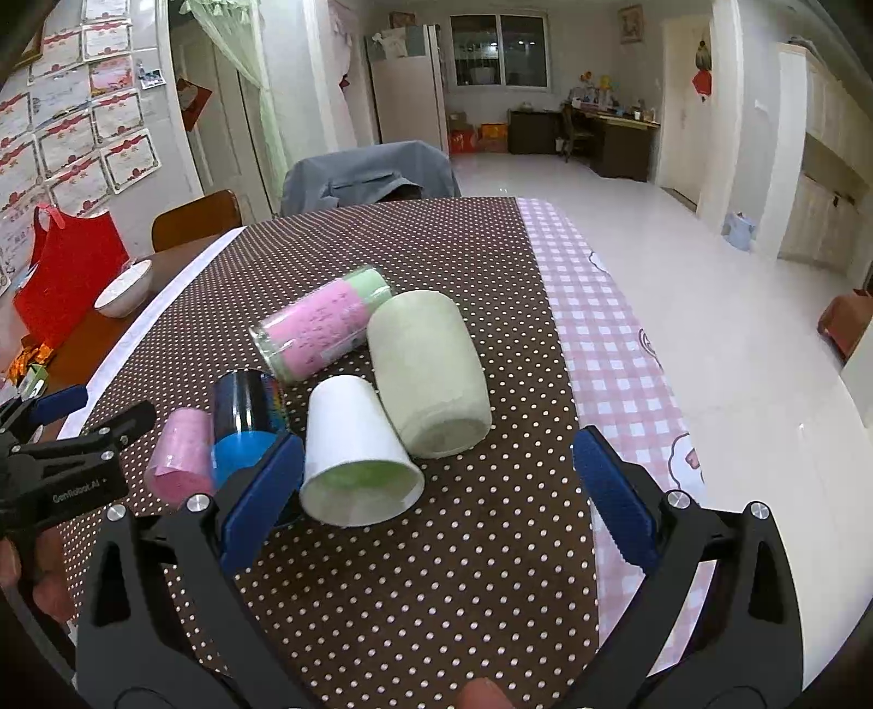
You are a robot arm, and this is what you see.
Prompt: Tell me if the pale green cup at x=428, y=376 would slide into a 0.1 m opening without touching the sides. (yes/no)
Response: yes

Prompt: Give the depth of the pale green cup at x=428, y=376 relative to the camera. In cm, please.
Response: Looks like 20.6 cm.

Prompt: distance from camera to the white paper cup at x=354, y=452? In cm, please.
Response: Approximately 16.6 cm.

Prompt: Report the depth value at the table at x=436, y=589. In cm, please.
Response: It's 16.0 cm away.

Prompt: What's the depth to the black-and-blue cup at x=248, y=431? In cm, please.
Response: Estimated at 18.7 cm.

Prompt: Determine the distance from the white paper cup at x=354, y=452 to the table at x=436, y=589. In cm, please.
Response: It's about 9.9 cm.

